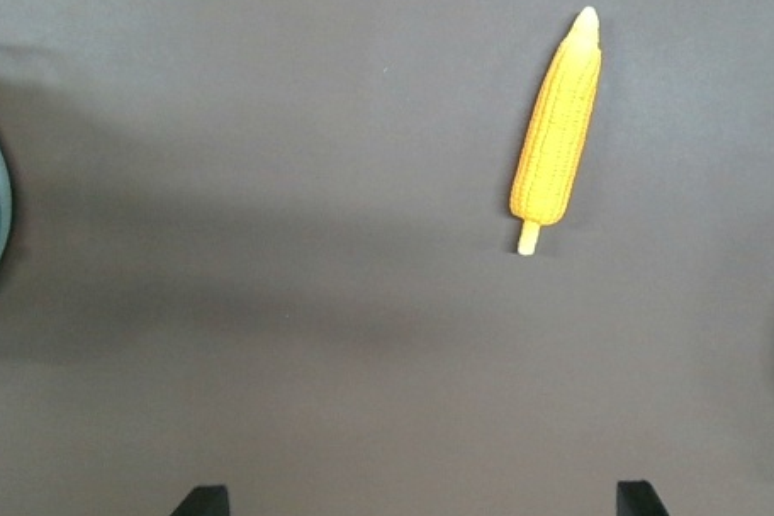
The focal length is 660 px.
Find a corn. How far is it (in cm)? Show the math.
Position in the image: (560, 112)
Edges: (523, 255), (591, 8)
Apparent size = sqrt((591 - 523)^2 + (255 - 8)^2) = 256 px
True size ≈ 21.3 cm
Depth = focal length * true size / apparent size = 660 * 21.3 / 256 = 54.9 cm
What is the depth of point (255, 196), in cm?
58.9
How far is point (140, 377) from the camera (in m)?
0.621
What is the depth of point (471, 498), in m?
0.634
